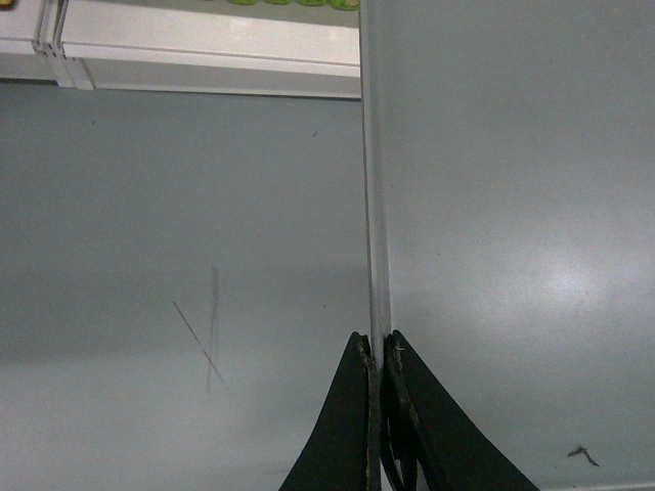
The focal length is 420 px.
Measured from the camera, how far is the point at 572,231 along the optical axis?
12.1 cm

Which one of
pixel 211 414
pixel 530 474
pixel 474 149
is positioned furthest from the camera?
pixel 211 414

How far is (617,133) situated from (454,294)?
0.081 metres

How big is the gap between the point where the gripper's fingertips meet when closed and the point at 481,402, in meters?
0.030

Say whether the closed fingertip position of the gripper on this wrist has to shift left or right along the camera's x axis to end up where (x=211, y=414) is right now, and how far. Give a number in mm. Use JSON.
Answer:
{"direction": "left", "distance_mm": 273}

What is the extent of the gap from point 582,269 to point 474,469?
0.267 feet

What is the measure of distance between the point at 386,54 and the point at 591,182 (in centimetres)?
7.4

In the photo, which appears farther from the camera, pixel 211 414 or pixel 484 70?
pixel 211 414

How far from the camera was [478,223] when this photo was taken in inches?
4.60

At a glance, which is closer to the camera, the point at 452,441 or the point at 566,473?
the point at 452,441

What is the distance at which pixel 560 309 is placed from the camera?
11.6cm

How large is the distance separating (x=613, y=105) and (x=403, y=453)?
0.130m

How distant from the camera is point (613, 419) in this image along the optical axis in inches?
4.39

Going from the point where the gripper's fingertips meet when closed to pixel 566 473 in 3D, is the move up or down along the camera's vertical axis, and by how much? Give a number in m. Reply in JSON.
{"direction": "down", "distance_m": 0.033}

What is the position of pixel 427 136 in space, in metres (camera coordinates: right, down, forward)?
(0.026, -0.035, 0.124)

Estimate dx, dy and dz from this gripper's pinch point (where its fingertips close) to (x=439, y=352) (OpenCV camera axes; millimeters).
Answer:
(17, 3, 6)

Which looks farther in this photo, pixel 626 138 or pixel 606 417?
pixel 626 138

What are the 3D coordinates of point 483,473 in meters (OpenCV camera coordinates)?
(0.021, 0.033, 0.061)

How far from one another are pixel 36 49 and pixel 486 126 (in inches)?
43.24

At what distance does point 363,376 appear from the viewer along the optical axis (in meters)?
0.080

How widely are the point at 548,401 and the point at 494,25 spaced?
120 mm

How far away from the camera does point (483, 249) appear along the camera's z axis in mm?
115

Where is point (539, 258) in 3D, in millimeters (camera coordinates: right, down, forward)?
(57, 2, 117)

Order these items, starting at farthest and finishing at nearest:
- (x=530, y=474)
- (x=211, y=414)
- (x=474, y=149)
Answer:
(x=211, y=414) → (x=474, y=149) → (x=530, y=474)

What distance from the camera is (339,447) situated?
65mm

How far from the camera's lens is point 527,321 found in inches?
4.44

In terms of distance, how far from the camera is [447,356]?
0.346 feet
